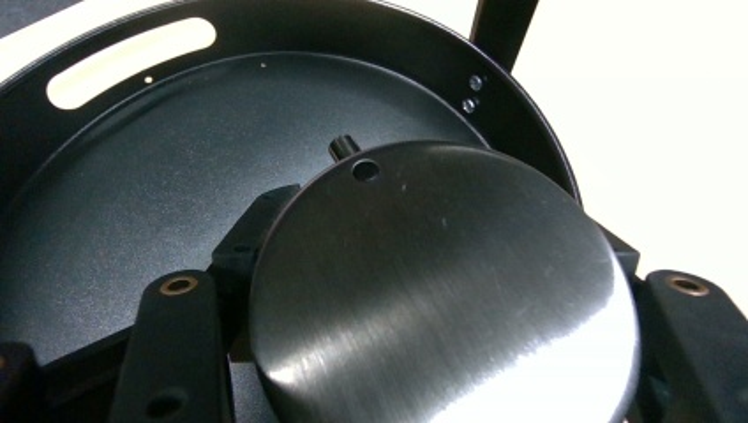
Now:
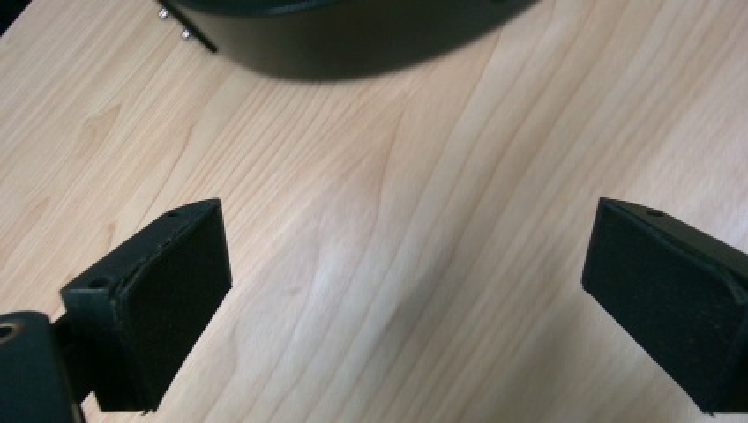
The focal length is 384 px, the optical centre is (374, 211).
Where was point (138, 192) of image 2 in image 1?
out of view
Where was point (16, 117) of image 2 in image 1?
out of view
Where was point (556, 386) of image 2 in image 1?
out of view
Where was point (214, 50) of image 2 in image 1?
out of view
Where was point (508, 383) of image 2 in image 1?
out of view
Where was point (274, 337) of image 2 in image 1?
out of view
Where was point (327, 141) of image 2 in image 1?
out of view
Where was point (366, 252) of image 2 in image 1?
out of view
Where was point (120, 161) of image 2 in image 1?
out of view
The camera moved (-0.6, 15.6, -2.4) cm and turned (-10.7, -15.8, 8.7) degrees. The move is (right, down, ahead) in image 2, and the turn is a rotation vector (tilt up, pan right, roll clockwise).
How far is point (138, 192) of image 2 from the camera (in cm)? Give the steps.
Same point in image 1: out of view, so can't triangulate
Depth: about 19.6 cm
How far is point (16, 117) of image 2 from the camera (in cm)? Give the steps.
Same point in image 1: out of view, so can't triangulate
Depth: about 25.7 cm
